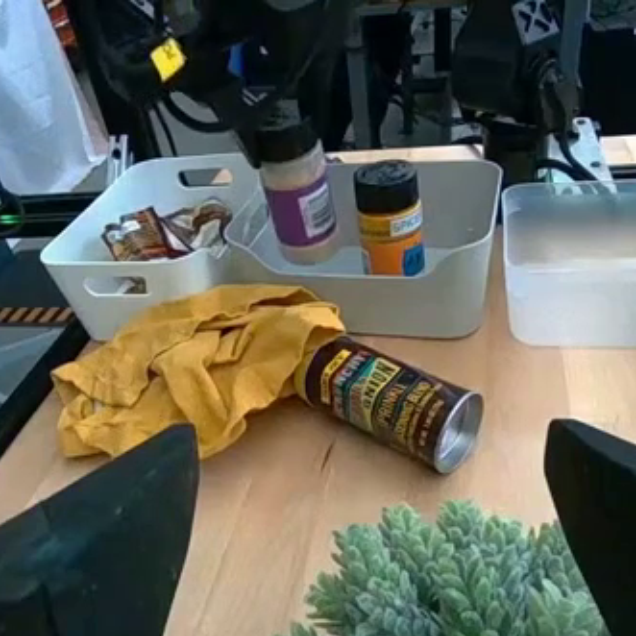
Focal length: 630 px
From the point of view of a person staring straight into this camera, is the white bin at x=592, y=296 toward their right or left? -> left
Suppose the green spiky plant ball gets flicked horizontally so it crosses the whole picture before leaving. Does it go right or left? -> left
